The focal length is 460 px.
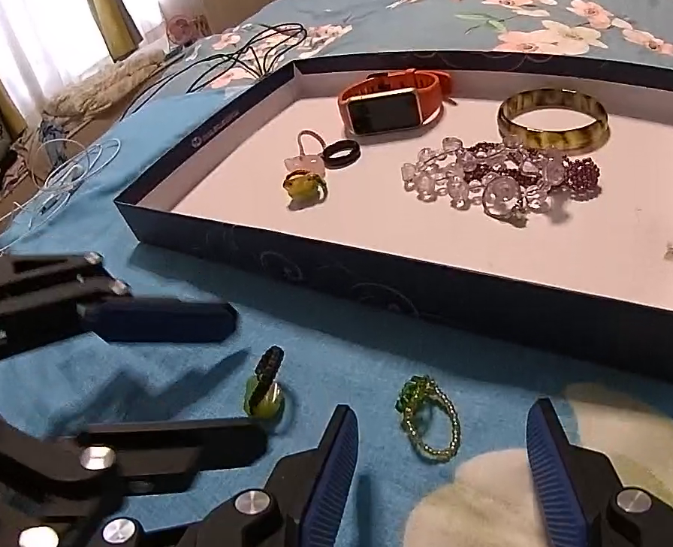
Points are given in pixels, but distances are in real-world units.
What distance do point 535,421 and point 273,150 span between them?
0.810 feet

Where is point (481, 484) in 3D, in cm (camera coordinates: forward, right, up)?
(11.4, 3.8, -5.9)

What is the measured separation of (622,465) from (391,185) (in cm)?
16.8

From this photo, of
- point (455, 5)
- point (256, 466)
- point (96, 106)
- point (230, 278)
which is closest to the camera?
point (256, 466)

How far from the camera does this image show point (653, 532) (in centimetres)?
5.5

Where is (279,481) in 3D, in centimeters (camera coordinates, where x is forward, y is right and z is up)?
(8.9, -1.3, -4.2)

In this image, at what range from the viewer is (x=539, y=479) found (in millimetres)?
96

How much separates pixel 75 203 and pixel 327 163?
25.5 centimetres

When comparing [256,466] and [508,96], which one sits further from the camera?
[508,96]

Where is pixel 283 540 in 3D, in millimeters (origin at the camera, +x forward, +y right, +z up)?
(73, -12, -47)

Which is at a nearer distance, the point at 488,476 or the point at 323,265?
the point at 488,476

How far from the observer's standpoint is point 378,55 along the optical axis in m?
0.30

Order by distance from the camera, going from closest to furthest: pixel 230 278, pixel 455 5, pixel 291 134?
1. pixel 230 278
2. pixel 291 134
3. pixel 455 5

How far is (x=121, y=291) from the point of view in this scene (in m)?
0.16

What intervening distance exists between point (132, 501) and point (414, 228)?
162 millimetres

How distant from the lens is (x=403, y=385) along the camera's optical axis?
5.74 inches

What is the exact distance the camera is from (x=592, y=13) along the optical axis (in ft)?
1.89

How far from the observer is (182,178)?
0.29m

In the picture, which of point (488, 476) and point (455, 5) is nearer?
point (488, 476)

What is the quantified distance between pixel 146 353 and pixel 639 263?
0.21 metres

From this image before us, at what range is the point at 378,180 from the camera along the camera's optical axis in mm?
233

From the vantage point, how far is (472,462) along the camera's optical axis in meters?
0.12

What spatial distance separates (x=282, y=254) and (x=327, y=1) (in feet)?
3.82
